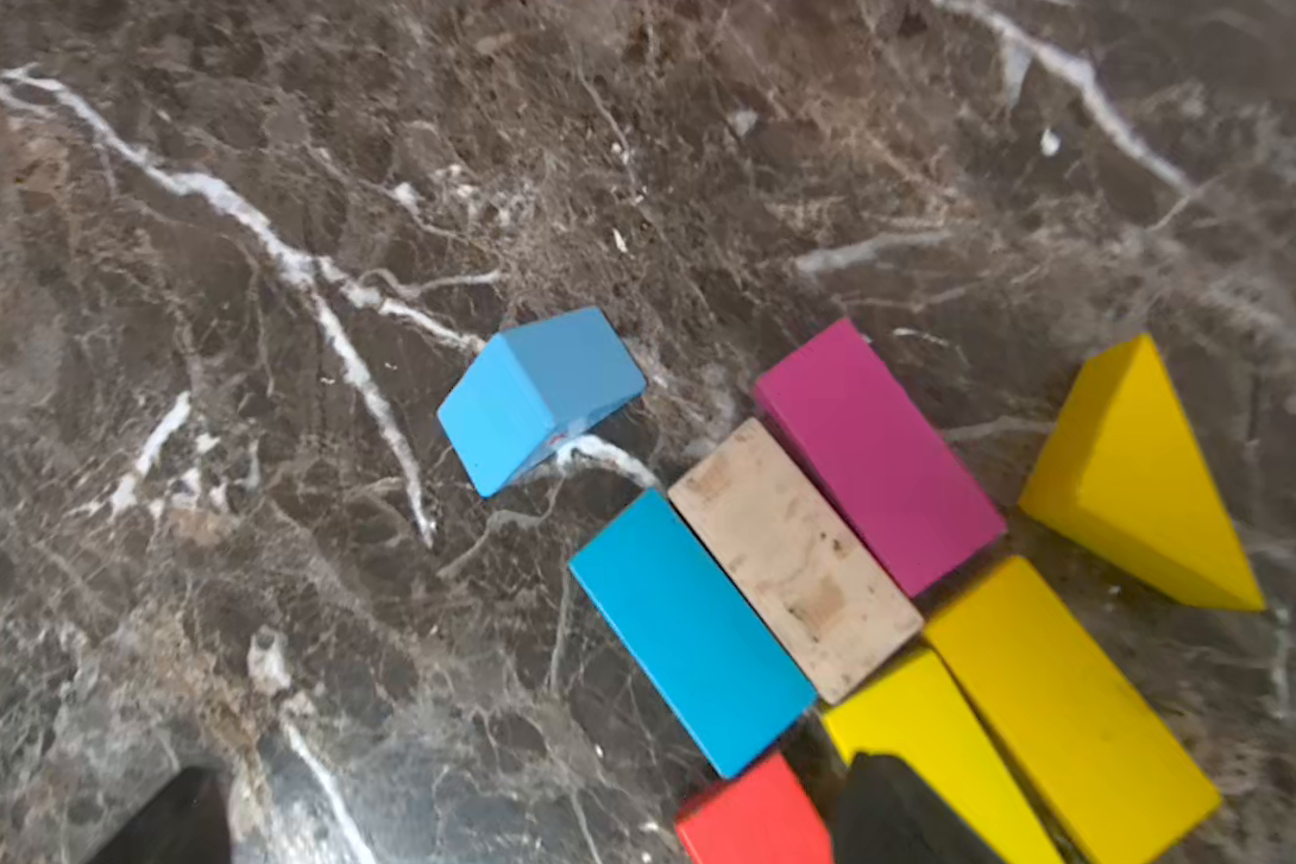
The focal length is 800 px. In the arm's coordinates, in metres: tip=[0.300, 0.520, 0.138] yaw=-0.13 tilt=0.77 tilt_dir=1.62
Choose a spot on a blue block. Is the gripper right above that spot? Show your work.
Blue block: at (736, 691)
Spot straight below the gripper: (620, 692)
Error right in the image ≈ 0.029 m
Error up in the image ≈ 0.002 m
Image right, in the arm's axes = (cos(yaw), sin(yaw)) = (cos(-0.13), sin(-0.13)) = (0.992, -0.130)
Image up, in the arm's axes = (-sin(yaw), cos(yaw)) = (0.130, 0.992)
Move = error right × image right + error up × image up = 0.029 × (0.992, -0.130) + 0.002 × (0.130, 0.992) = (0.029, -0.002) m
Target = tip + move = (0.300, 0.520) + (0.029, -0.002) = (0.329, 0.518) m
Length of the move = √(0.029² + (-0.002)²) = 0.029 m
Lined up (within 0.02 m)? 0.029 ≥ 0.02, so no
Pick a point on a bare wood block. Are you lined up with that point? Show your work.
Bare wood block: at (823, 597)
Spot straight below the gripper: (620, 692)
Error right in the image ≈ 0.050 m
Error up in the image ≈ 0.023 m
Image right, in the arm's axes = (cos(yaw), sin(yaw)) = (cos(-0.13), sin(-0.13)) = (0.992, -0.130)
Image up, in the arm's axes = (-sin(yaw), cos(yaw)) = (0.130, 0.992)
Move = error right × image right + error up × image up = 0.050 × (0.992, -0.130) + 0.023 × (0.130, 0.992) = (0.053, 0.016) m
Target = tip + move = (0.300, 0.520) + (0.053, 0.016) = (0.353, 0.536) m
Length of the move = √(0.053² + 0.016²) = 0.055 m
Lined up (within 0.02 m)? 0.055 ≥ 0.02, so no
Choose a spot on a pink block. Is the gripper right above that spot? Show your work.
Pink block: at (831, 398)
Spot straight below the gripper: (620, 692)
Error right in the image ≈ 0.057 m
Error up in the image ≈ 0.068 m
Image right, in the arm's axes = (cos(yaw), sin(yaw)) = (cos(-0.13), sin(-0.13)) = (0.992, -0.130)
Image up, in the arm's axes = (-sin(yaw), cos(yaw)) = (0.130, 0.992)
Move = error right × image right + error up × image up = 0.057 × (0.992, -0.130) + 0.068 × (0.130, 0.992) = (0.065, 0.060) m
Target = tip + move = (0.300, 0.520) + (0.065, 0.060) = (0.365, 0.580) m
Length of the move = √(0.065² + 0.060²) = 0.088 m
Lined up (within 0.02 m)? 0.088 ≥ 0.02, so no
